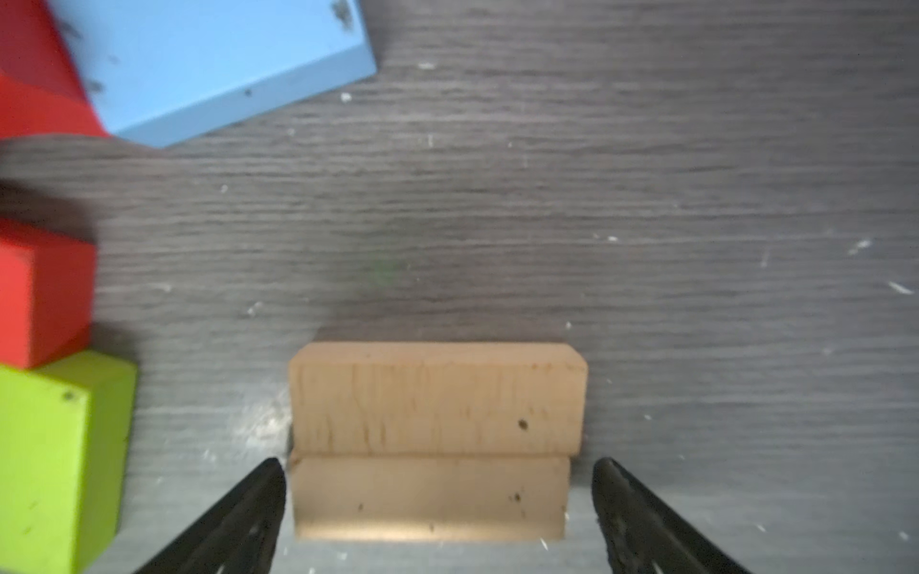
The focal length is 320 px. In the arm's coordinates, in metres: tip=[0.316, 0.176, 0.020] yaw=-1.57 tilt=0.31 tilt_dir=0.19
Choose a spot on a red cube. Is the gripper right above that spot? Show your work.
Red cube: at (65, 312)
Going straight down, the gripper lands at: (440, 471)
Gap right in the picture ≈ -0.101 m
Gap up in the picture ≈ 0.045 m
Picture right, in the arm's axes = (cos(yaw), sin(yaw)) = (cos(-1.57), sin(-1.57)) = (0.001, -1.000)
Picture up, in the arm's axes = (-sin(yaw), cos(yaw)) = (1.000, 0.001)
Move = gap right × picture right + gap up × picture up = -0.101 × (0.001, -1.000) + 0.045 × (1.000, 0.001) = (0.045, 0.101) m
New position = tip + move = (0.316, 0.176) + (0.045, 0.101) = (0.361, 0.277) m
Length of the move = √(0.045² + 0.101²) = 0.111 m
Lined up (within 0.02 m)? 0.111 ≥ 0.02, so no
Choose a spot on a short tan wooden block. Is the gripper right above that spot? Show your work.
Short tan wooden block: at (378, 397)
Going straight down, the gripper lands at: (440, 471)
Gap right in the picture ≈ -0.015 m
Gap up in the picture ≈ 0.027 m
Picture right, in the arm's axes = (cos(yaw), sin(yaw)) = (cos(-1.57), sin(-1.57)) = (0.001, -1.000)
Picture up, in the arm's axes = (-sin(yaw), cos(yaw)) = (1.000, 0.001)
Move = gap right × picture right + gap up × picture up = -0.015 × (0.001, -1.000) + 0.027 × (1.000, 0.001) = (0.027, 0.015) m
New position = tip + move = (0.316, 0.176) + (0.027, 0.015) = (0.343, 0.191) m
Length of the move = √(0.027² + 0.015²) = 0.031 m
Lined up (within 0.02 m)? 0.031 ≥ 0.02, so no
